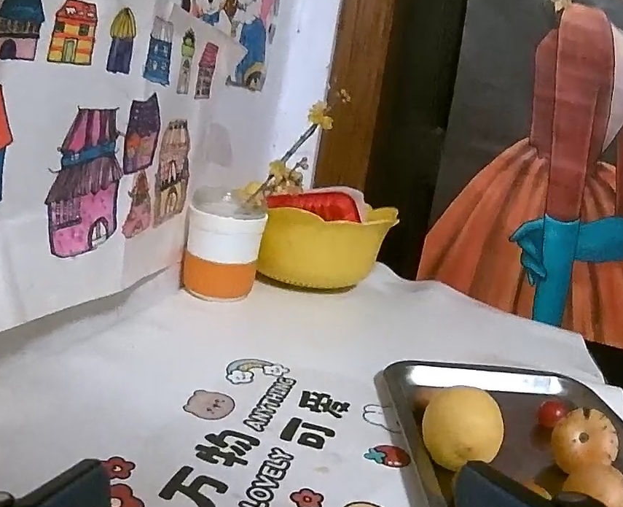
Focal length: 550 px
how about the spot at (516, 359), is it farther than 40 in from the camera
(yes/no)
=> no
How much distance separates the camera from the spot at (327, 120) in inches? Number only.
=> 24.0
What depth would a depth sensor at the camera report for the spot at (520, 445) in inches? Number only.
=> 14.5
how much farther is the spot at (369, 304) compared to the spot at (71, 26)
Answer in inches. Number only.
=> 13.1
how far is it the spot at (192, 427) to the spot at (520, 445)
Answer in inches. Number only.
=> 9.5
